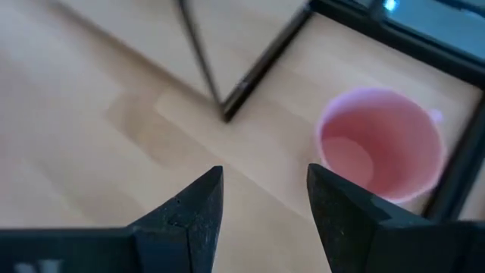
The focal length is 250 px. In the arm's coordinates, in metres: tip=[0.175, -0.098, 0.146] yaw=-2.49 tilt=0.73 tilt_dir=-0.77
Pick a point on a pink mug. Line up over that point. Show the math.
Pink mug: pixel (364, 124)
Spot straight below the gripper: (273, 209)
Offset right in the picture ≈ 0.089 m
Offset up in the picture ≈ 0.073 m
Picture right, in the arm's axes = (cos(yaw), sin(yaw)) = (cos(-2.49), sin(-2.49)) = (-0.795, -0.606)
Picture up, in the arm's axes = (-sin(yaw), cos(yaw)) = (0.606, -0.795)
Move = offset right · picture right + offset up · picture up = 0.089 · (-0.795, -0.606) + 0.073 · (0.606, -0.795) = (-0.027, -0.112) m
New position = tip + move = (0.175, -0.098) + (-0.027, -0.112) = (0.148, -0.210) m
Distance to move = √((-0.027)² + (-0.112)²) = 0.115 m
Lined up to begin with (within 0.02 m)? 0.115 ≥ 0.02, so no
